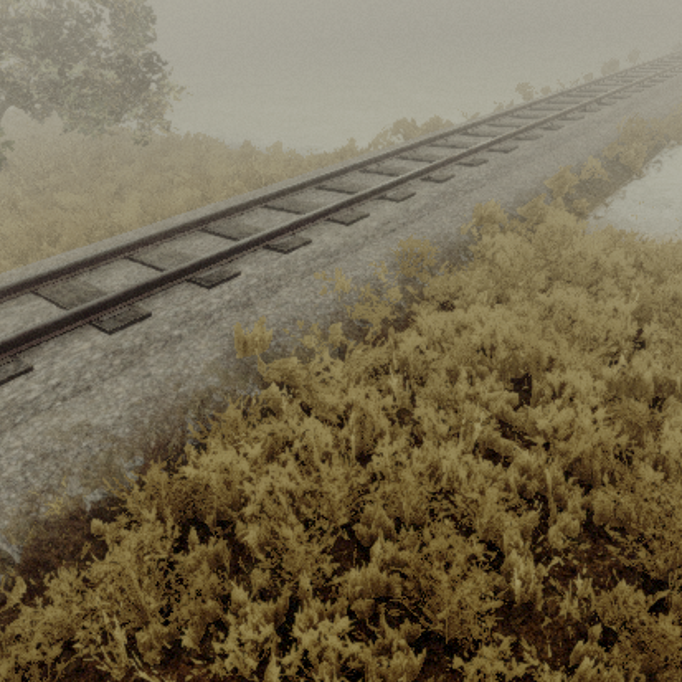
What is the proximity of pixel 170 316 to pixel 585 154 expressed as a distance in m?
10.8

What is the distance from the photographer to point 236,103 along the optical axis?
3092 cm

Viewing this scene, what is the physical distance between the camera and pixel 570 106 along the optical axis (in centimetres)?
1693

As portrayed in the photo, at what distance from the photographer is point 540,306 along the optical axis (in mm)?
6504

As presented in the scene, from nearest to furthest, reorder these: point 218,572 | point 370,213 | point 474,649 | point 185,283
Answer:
1. point 474,649
2. point 218,572
3. point 185,283
4. point 370,213

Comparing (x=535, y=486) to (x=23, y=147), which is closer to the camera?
(x=535, y=486)

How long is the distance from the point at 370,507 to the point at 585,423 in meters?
1.94

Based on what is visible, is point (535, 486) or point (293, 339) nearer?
point (535, 486)

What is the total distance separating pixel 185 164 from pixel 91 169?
2537 mm

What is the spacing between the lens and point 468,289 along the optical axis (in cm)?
716

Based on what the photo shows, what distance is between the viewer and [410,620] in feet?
11.7

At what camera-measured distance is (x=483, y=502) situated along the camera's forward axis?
3930 millimetres

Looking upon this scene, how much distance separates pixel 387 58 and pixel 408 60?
5.12 metres

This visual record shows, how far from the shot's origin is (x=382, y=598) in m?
3.71

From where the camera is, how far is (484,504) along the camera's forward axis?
12.9ft

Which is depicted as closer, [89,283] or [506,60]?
[89,283]

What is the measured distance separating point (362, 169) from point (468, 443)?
325 inches

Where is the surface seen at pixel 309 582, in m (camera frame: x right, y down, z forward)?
(-0.22, 1.68, 3.57)

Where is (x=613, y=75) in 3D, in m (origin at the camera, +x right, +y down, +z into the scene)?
(10.95, -10.60, 21.71)

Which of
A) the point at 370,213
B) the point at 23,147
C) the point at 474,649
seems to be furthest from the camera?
the point at 23,147
